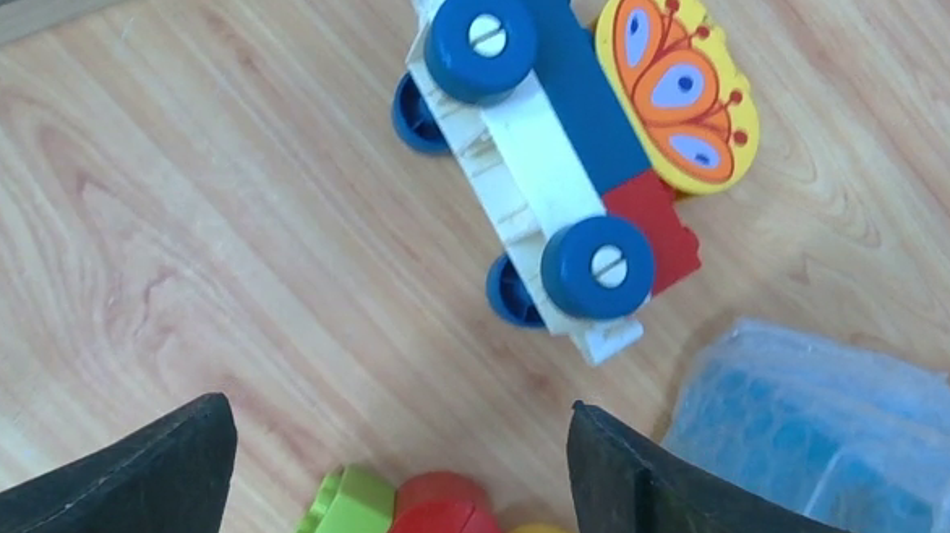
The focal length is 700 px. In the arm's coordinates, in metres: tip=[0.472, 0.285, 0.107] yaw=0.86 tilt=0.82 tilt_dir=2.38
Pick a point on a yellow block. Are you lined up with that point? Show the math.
Yellow block: at (683, 89)
Where the gripper would land if it went straight down: (399, 369)
Gap right in the image ~ 0.081 m
Gap up in the image ~ 0.083 m
Image right, in the arm's axes = (cos(yaw), sin(yaw)) = (cos(0.86), sin(0.86)) = (0.652, 0.758)
Image up, in the arm's axes = (-sin(yaw), cos(yaw)) = (-0.758, 0.652)
Move = gap right * image right + gap up * image up = 0.081 * (0.652, 0.758) + 0.083 * (-0.758, 0.652) = (-0.010, 0.116) m
Goal = tip + move = (0.472, 0.285) + (-0.010, 0.116) = (0.462, 0.401) m
Distance to move = sqrt((-0.010)**2 + 0.116**2) = 0.116 m
Lined up (within 0.02 m)? 0.116 >= 0.02, so no
